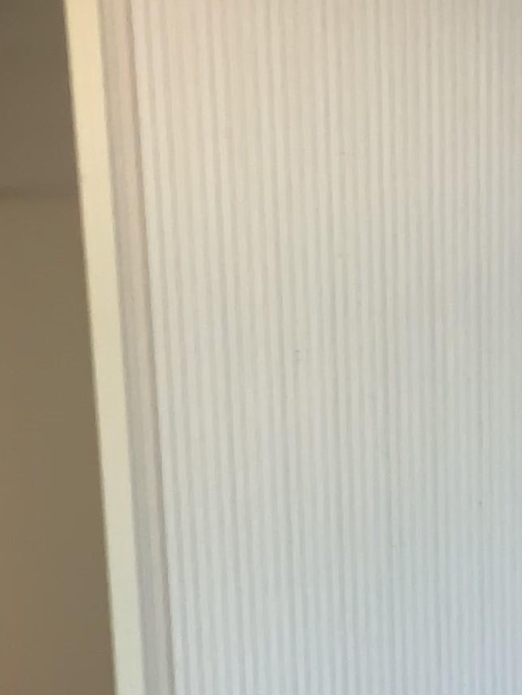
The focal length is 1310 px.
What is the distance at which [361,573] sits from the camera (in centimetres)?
134

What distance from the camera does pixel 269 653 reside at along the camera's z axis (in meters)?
1.31

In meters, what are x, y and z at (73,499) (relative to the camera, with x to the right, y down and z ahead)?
(-0.18, 0.15, 1.26)

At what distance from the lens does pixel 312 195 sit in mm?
1258

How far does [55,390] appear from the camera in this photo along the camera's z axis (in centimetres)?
127

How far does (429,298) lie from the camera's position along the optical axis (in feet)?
4.39

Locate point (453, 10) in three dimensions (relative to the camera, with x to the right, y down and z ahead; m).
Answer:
(0.19, -0.33, 1.30)

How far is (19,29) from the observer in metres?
1.23

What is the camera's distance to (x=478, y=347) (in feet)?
4.52

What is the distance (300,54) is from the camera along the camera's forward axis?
1232mm

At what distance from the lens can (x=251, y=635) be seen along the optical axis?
1.29 meters
